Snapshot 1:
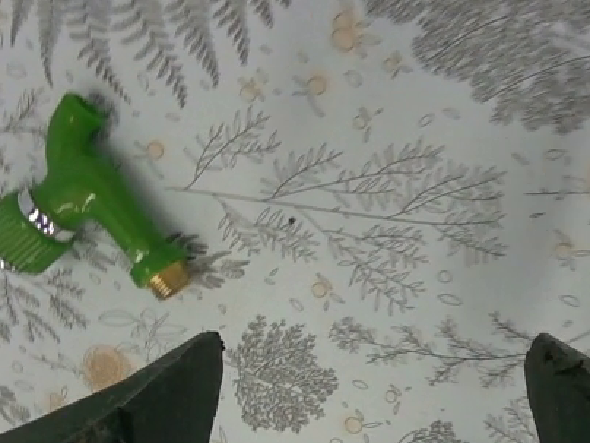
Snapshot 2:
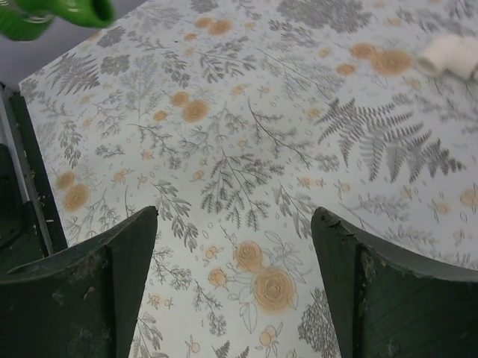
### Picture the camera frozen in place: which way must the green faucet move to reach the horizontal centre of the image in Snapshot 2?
Right.

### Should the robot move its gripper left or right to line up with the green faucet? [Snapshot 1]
Left.

